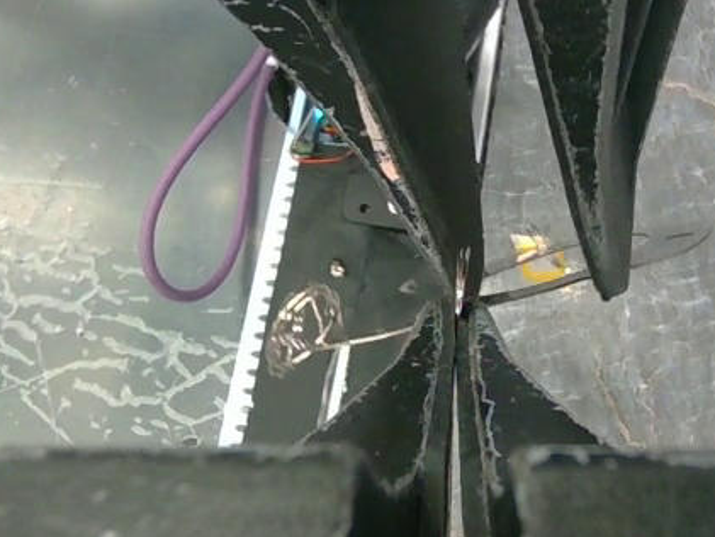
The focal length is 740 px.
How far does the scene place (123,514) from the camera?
34 millimetres

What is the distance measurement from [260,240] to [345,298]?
0.067 m

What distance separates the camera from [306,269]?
46.1cm

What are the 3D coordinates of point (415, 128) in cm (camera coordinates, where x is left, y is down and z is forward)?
(-1.2, -2.7, 14.1)

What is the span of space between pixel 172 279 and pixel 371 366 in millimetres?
139

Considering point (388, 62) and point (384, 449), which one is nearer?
point (384, 449)

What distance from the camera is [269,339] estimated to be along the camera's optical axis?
0.457 m

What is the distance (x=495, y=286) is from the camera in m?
0.438

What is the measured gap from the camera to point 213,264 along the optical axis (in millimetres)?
478

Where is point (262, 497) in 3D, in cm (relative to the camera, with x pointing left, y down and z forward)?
(0.4, 1.0, 3.4)

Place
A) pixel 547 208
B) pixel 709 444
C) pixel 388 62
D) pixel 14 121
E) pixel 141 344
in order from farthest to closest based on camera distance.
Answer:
pixel 14 121, pixel 141 344, pixel 547 208, pixel 709 444, pixel 388 62

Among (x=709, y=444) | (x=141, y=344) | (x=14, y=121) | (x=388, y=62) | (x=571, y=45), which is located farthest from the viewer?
(x=14, y=121)

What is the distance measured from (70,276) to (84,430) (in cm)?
9.7

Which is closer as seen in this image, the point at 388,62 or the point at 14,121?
the point at 388,62

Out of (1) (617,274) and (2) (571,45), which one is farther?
(1) (617,274)

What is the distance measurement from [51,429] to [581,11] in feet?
1.468

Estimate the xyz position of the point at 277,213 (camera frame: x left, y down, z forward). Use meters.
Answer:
(0.048, -0.035, 0.474)

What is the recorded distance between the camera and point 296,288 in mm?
460

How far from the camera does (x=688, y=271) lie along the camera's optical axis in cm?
41.5

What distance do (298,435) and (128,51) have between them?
28.7cm

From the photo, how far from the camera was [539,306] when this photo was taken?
430mm

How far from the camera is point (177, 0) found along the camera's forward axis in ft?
1.720

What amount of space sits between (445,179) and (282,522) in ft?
0.411
